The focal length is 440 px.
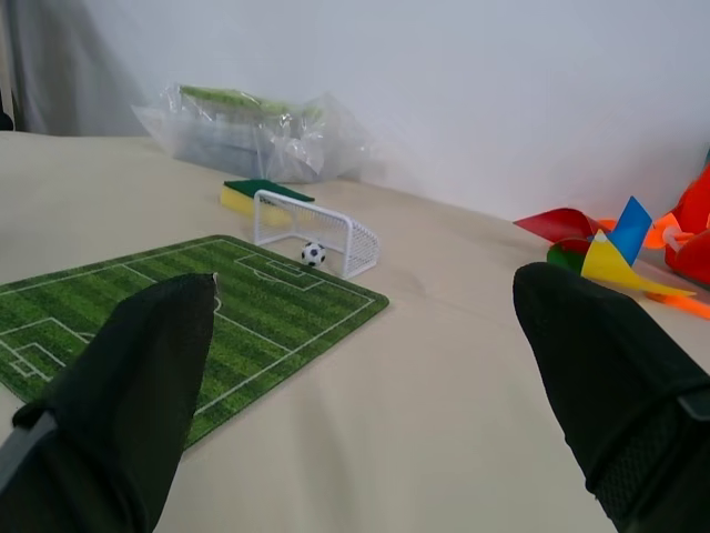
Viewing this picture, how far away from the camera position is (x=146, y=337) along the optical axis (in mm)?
68

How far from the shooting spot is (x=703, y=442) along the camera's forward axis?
55 millimetres

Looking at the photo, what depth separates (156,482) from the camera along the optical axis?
0.070 meters

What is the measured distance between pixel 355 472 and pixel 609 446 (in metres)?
0.144

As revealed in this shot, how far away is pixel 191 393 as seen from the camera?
0.083 meters

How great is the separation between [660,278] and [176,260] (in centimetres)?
54.3

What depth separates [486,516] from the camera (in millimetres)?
179

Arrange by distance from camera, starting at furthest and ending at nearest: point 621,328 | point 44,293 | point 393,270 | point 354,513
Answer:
point 393,270, point 44,293, point 354,513, point 621,328

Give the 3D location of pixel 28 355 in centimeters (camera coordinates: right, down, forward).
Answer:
(-16.9, 4.8, 22.9)

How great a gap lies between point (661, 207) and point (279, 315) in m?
0.600

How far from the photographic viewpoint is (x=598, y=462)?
0.071 m

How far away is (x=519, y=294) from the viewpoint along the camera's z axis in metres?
0.096

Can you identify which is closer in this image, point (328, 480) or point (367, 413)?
point (328, 480)

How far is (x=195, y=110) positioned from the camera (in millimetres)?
753

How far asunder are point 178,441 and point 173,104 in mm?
806

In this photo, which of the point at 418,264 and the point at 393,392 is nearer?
the point at 393,392

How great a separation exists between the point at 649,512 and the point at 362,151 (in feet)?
2.527

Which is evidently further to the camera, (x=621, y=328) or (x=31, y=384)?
(x=31, y=384)

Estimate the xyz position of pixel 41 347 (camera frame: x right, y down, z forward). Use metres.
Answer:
(-0.167, 0.045, 0.237)

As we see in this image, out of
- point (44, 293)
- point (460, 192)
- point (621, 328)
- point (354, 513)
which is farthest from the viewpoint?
point (460, 192)

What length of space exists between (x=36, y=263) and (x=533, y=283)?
36.1 cm

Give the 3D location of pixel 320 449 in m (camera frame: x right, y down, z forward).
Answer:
(-0.013, 0.085, 0.202)

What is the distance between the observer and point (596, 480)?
7.2cm
